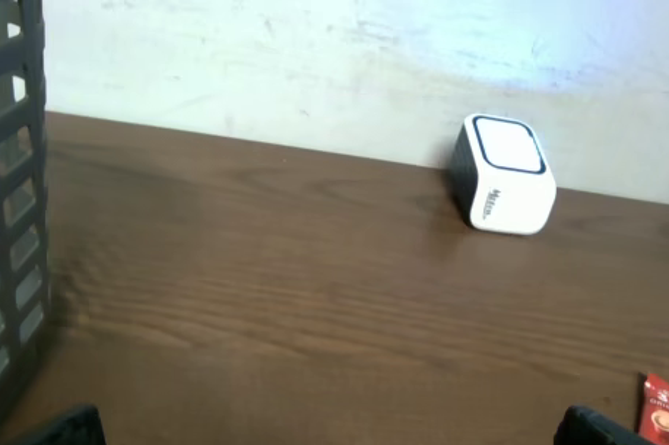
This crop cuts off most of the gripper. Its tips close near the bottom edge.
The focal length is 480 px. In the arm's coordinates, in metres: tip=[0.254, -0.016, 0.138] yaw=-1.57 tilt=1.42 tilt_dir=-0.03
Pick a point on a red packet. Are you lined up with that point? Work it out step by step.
Red packet: at (665, 409)
Spot straight below the gripper: below the image
Gap right in the image ~ 0.271 m
Gap up in the image ~ 0.156 m
Image right, in the arm's axes = (cos(yaw), sin(yaw)) = (cos(-1.57), sin(-1.57)) = (0.001, -1.000)
Image up, in the arm's axes = (-sin(yaw), cos(yaw)) = (1.000, 0.001)
Move = gap right * image right + gap up * image up = 0.271 * (0.001, -1.000) + 0.156 * (1.000, 0.001) = (0.156, -0.271) m
Goal = tip + move = (0.254, -0.016) + (0.156, -0.271) = (0.410, -0.287) m
Length of the move = sqrt(0.156**2 + (-0.271)**2) = 0.313 m
Lined up (within 0.02 m)? 0.313 >= 0.02, so no
